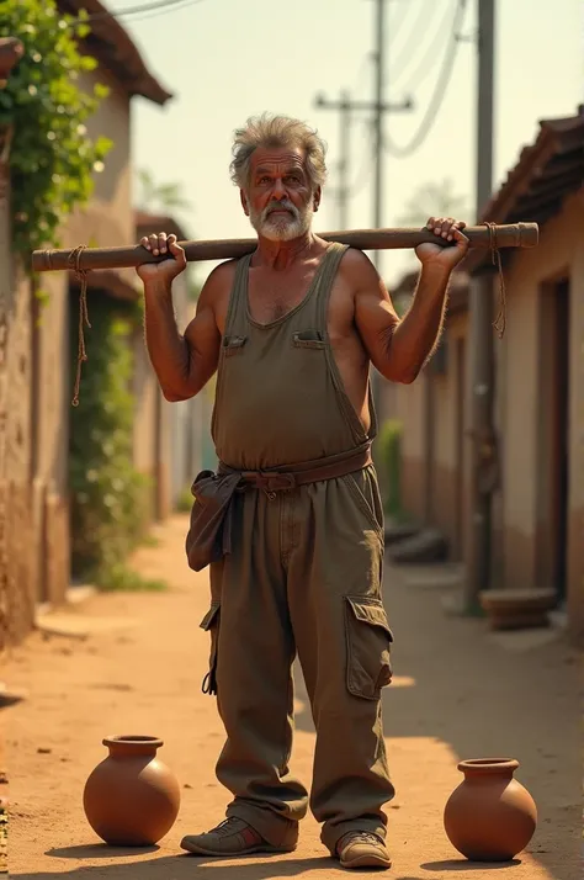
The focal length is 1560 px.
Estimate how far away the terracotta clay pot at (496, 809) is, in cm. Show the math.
Opposite edges: (490, 758), (490, 862)
Physical size: about 31.9 cm
Apparent size = 862 - 758 = 104 px
Distance from the camera = focal length * physical size / apparent size = 1560 * 31.9 / 104 = 478.5 cm
